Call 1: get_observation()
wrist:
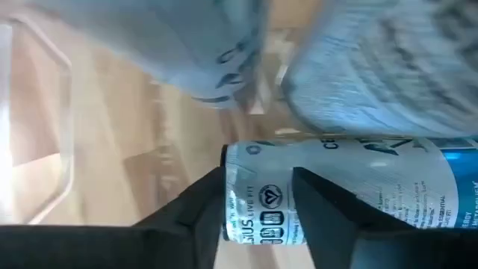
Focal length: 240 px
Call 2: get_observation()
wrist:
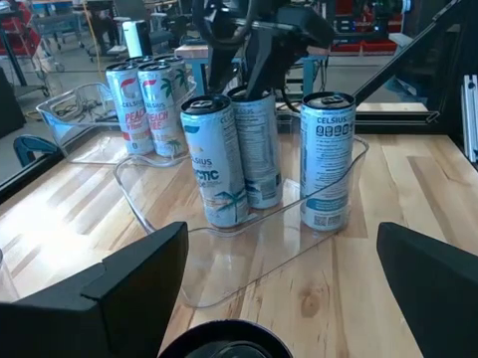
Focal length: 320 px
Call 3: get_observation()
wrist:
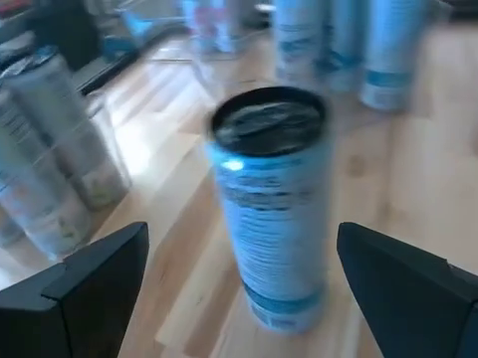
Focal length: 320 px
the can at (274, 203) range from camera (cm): 14.2
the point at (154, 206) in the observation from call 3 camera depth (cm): 33.7
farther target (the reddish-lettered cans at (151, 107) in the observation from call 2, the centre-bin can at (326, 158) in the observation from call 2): reddish-lettered cans
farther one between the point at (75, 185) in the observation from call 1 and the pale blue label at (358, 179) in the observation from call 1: point at (75, 185) in the observation from call 1
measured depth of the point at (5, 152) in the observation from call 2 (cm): 300.7
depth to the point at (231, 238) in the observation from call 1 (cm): 10.9
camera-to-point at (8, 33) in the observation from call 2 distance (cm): 386.3
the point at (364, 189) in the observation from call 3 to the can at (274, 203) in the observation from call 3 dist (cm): 20.0
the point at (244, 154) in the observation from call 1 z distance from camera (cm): 11.2
